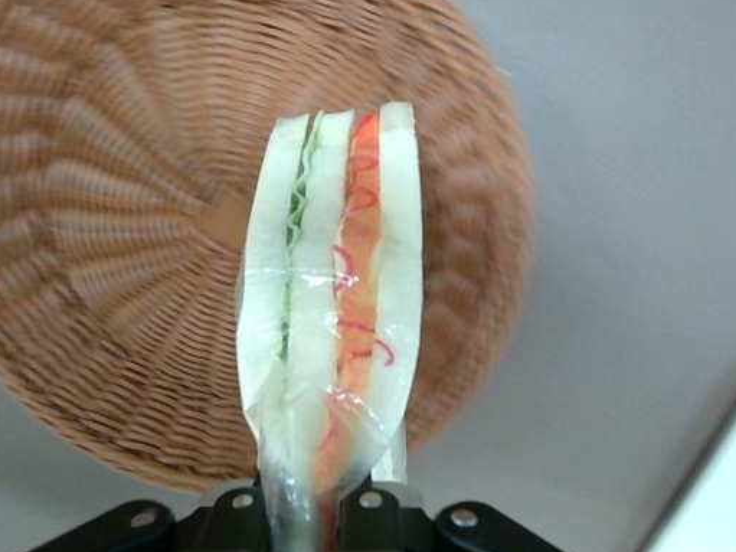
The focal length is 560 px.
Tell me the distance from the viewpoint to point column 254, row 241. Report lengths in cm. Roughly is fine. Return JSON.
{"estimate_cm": 16}
